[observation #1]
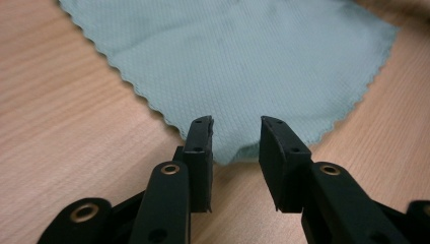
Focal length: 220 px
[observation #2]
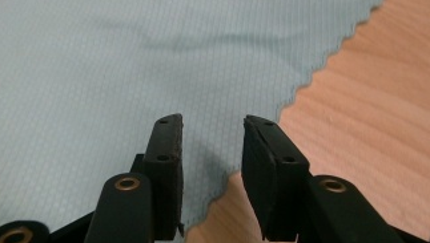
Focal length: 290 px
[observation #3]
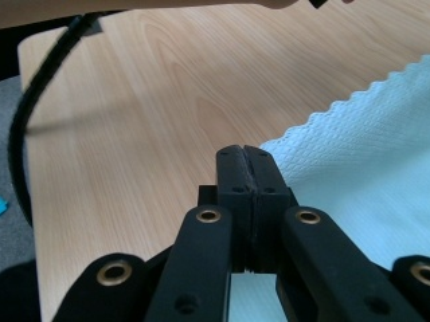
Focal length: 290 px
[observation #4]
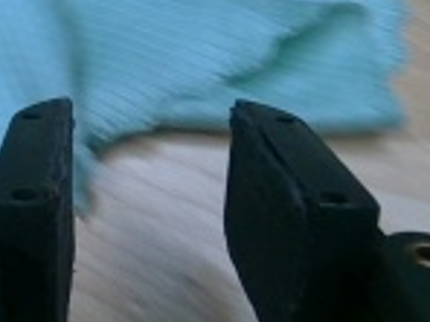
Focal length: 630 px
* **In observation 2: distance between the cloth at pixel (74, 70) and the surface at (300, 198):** 0.120 m
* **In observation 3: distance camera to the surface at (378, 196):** 0.182 m
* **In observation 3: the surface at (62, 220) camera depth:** 0.183 m
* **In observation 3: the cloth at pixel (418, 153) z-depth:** 0.197 m
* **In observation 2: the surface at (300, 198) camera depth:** 0.074 m
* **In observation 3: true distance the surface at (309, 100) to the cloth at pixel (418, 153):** 0.088 m
